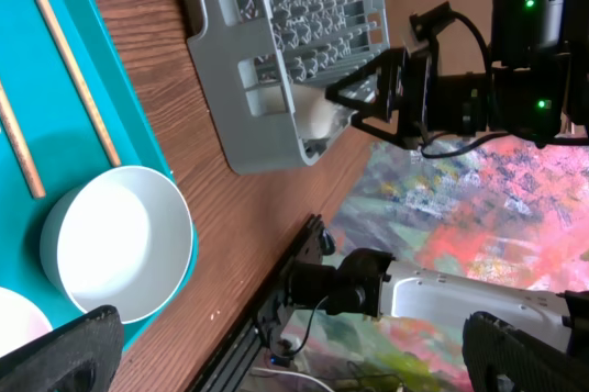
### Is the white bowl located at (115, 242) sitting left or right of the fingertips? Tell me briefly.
Confirmed: left.

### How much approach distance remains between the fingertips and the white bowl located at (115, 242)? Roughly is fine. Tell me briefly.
Close to 19 cm.

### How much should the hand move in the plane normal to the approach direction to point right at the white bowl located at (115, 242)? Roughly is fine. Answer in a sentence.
It's 15 cm to the left and 9 cm down in the gripper's frame.

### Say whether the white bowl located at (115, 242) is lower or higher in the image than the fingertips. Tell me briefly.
The white bowl located at (115, 242) is higher in the image.

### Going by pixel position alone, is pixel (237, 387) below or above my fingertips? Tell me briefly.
Pixel (237, 387) appears below the fingertips in the image.

